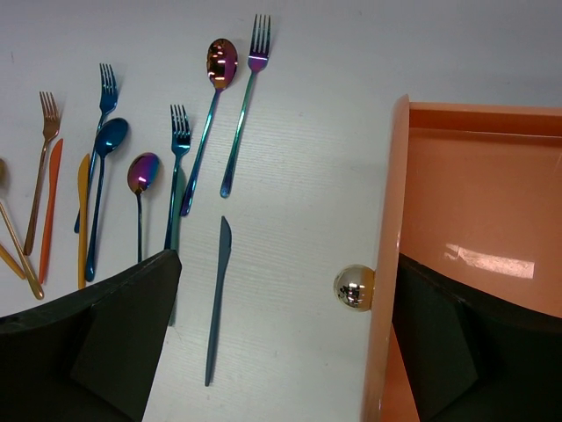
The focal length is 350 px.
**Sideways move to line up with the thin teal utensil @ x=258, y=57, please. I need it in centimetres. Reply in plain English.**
The side offset from the fingertips to the thin teal utensil @ x=258, y=57 works out to 2.5 cm to the left.

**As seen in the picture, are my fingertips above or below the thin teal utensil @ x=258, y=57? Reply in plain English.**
The fingertips appear below the thin teal utensil @ x=258, y=57 in the picture.

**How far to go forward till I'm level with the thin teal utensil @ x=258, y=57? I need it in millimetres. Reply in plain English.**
The thin teal utensil @ x=258, y=57 lies ahead of the gripper tips, along the gripper axis, by 311 mm.

